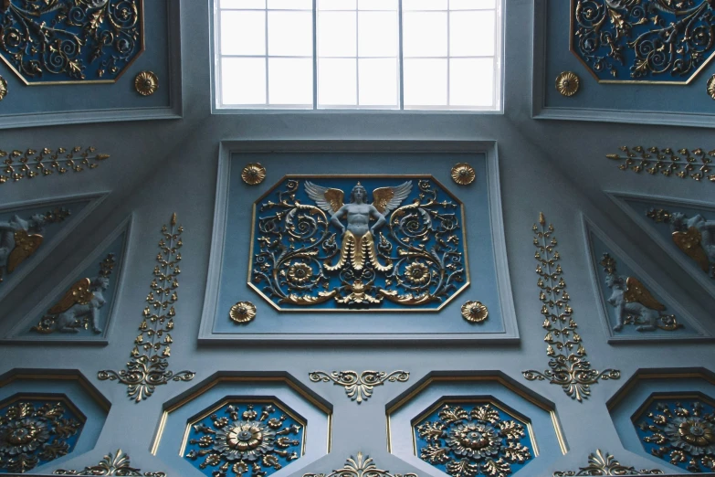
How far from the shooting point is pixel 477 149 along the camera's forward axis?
1209 centimetres

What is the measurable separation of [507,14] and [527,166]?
1.94 meters

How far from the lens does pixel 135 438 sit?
9.44 m

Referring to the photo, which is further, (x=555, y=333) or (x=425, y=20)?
(x=425, y=20)

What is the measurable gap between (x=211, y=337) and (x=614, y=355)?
4470mm

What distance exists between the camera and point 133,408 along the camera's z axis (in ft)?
32.0

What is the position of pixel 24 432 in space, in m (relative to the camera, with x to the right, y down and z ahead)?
(-3.42, 1.99, 9.62)

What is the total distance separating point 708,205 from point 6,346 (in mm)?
7929

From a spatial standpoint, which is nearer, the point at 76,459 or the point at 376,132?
the point at 76,459

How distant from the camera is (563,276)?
11133mm

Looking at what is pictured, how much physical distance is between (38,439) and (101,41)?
4.47 m

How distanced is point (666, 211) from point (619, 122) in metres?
1.15

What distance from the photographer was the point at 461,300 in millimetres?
11055

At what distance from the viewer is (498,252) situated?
11.4 m

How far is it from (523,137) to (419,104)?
58.5 inches

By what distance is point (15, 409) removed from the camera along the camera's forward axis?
991cm

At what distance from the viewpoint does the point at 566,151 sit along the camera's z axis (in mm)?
11680

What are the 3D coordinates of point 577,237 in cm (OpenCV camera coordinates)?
(269, -2, 1146)

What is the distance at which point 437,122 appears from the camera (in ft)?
39.9

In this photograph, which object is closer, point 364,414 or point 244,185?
point 364,414

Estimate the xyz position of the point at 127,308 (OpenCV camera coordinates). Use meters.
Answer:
(-2.66, 0.81, 10.83)
